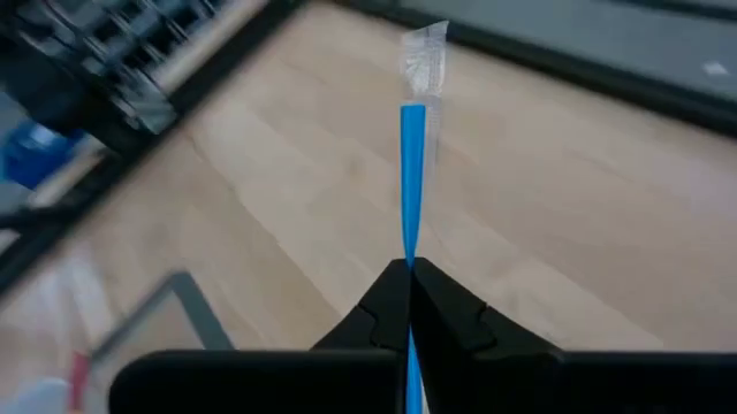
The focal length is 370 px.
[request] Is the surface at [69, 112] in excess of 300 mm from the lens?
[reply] yes
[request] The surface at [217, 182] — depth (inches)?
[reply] 18.7 in
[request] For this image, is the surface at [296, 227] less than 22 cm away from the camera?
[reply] no
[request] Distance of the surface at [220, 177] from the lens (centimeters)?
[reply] 47.8 cm
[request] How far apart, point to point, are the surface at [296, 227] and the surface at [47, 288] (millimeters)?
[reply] 389 mm
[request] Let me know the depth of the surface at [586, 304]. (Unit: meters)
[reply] 0.263 m
